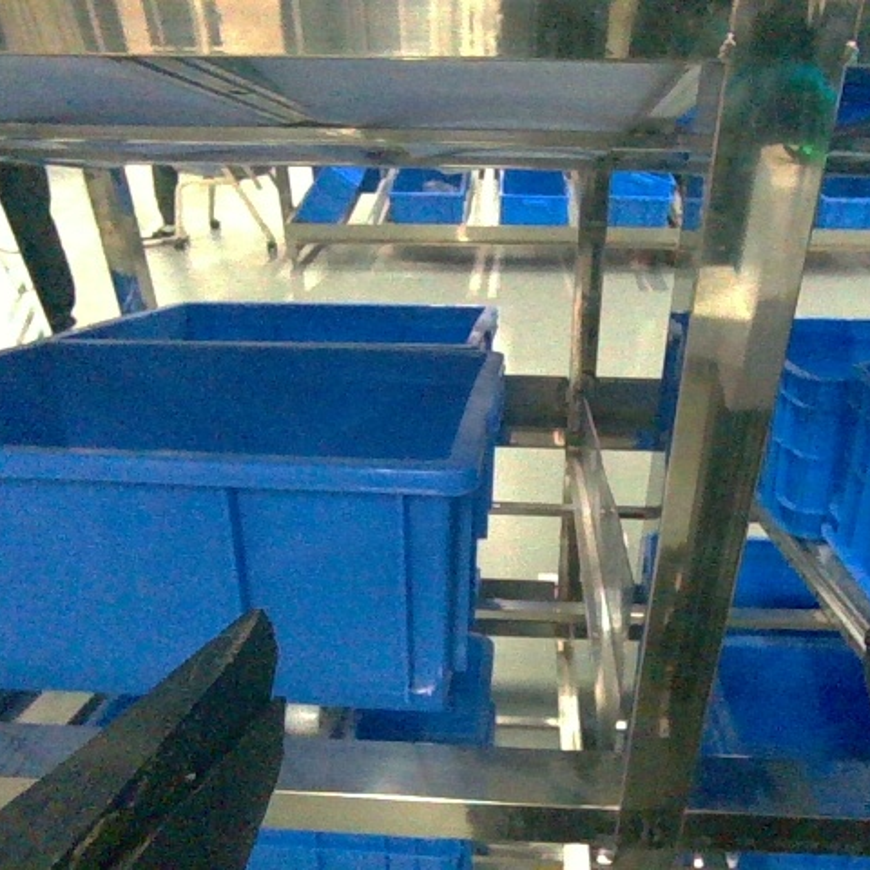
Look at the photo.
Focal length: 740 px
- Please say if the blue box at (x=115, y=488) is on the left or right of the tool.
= left
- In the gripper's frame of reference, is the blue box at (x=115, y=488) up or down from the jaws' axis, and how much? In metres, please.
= down by 0.159
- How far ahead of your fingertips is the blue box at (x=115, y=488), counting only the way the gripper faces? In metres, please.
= 0.274
